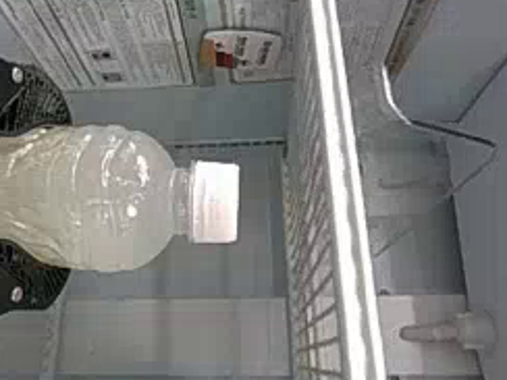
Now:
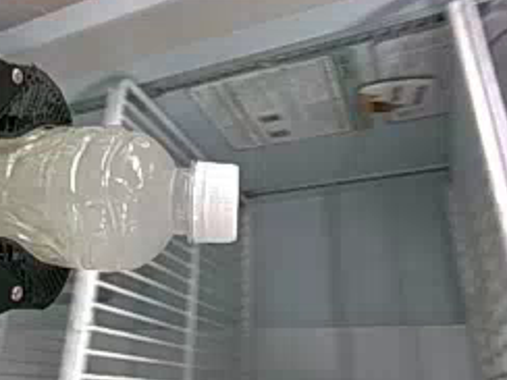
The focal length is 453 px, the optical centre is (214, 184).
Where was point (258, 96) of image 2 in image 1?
[86, 22]
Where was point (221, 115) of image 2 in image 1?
[39, 40]
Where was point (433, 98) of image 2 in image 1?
[277, 59]
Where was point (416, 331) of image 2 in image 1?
[237, 304]
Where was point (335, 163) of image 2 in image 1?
[174, 122]
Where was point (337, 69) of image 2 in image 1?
[180, 3]
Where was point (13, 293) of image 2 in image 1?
on the gripper
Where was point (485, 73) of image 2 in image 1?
[330, 14]
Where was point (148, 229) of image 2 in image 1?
moved
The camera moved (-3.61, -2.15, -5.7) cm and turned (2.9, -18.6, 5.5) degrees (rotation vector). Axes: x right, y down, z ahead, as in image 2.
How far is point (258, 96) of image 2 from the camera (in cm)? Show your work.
Same point in image 1: (86, 22)
Lens distortion: small
Corrected for the turn = (86, 22) rotated by (-2.9, 18.6, -5.5) degrees = (224, 59)
Disparity in y = 59 − 96 = -37 px
Pixels from centre = 59 − 184 = -125 px
Depth = (focal length × move down − pixels from centre × move ahead) / disparity = (453 × (-2.15) − (-125) × (-5.7)) / (-37) = (-973.95 − 712.5) / (-37) = -1686.45 / (-37) = 45.6 cm
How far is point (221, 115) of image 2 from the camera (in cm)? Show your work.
Same point in image 1: (39, 40)
Lens distortion: small
Corrected for the turn = (39, 40) rotated by (-2.9, 18.6, -5.5) degrees = (184, 83)
Disparity in x = 184 − 221 = -37 px
Pixels from centre = 184 − 214 = -30 px
Depth = (focal length × move right − pixels from centre × move ahead) / disparity = (453 × (-3.61) − (-30) × (-5.7)) / (-37) = (-1635.33 − 171) / (-37) = -1806.33 / (-37) = 48.8 cm
